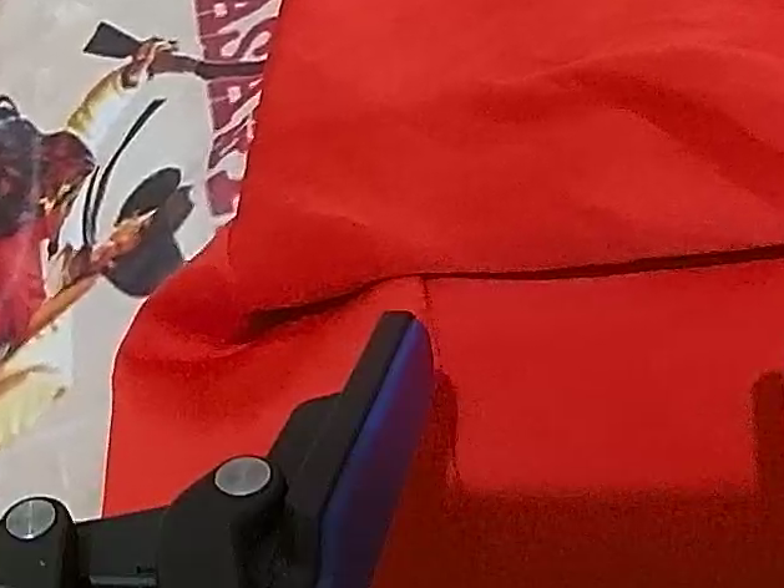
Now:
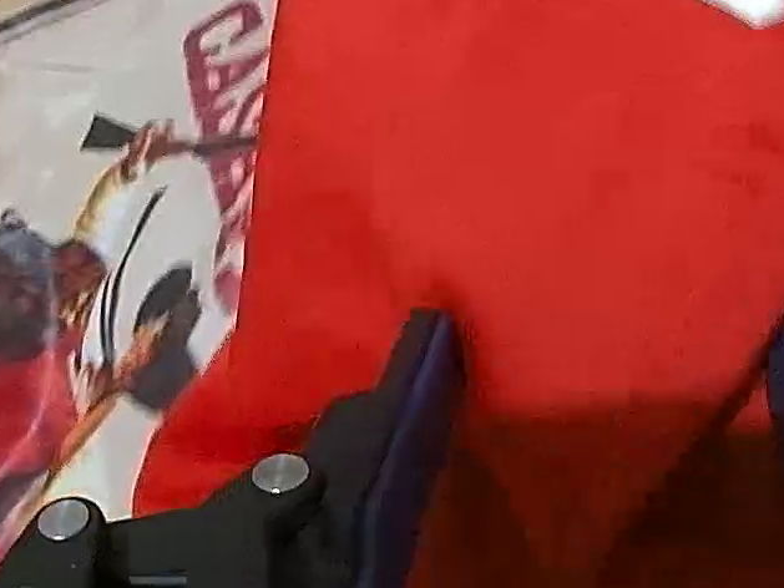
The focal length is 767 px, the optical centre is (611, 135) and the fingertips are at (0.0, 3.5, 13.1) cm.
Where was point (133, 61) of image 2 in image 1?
out of view
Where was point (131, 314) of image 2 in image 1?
[116, 206]
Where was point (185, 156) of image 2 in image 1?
[186, 73]
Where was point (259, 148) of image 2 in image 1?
[259, 81]
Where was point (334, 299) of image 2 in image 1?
[319, 227]
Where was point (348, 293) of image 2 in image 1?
[332, 225]
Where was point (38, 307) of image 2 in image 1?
[19, 190]
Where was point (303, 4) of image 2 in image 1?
out of view
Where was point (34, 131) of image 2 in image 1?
[38, 28]
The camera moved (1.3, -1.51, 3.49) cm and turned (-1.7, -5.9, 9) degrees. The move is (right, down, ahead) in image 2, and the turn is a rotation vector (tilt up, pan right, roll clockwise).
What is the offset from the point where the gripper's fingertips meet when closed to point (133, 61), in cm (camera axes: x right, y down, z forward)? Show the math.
Match in image 1: out of view, so can't triangulate
Depth ~ 26.8 cm
Right of the camera ~ -19.5 cm
Down from the camera ~ -3.0 cm
Offset = (right, down, depth) - fingertips = (-19.5, -3.0, 26.8) - (0.0, 3.5, 13.1) = (-19.5, -6.5, 13.7) cm
Between the fingers? no
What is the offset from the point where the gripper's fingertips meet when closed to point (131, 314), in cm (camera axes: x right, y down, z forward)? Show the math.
Match in image 1: (116, 206)
Lens distortion: noticeable, but triangulation still works here
Corrected for the turn = (116, 206) rotated by (1.7, 5.9, -9) degrees = (237, 246)
Disparity in x = 237 - 131 = 106 px
Pixels from centre = 237 - 611 = -374 px
Depth = (focal length * move right - pixels from centre * move ahead) / disparity = (767 * 1.3 - (-374) * 3.49) / 106 = (997.1 - (-1305.26)) / 106 = 2302.36 / 106 = 21.7 cm
Right of the camera ~ -16.2 cm
Down from the camera ~ 6.1 cm
Offset = (right, down, depth) - fingertips = (-16.2, 6.1, 21.7) - (0.0, 3.5, 13.1) = (-16.2, 2.6, 8.6) cm
Between the fingers? no
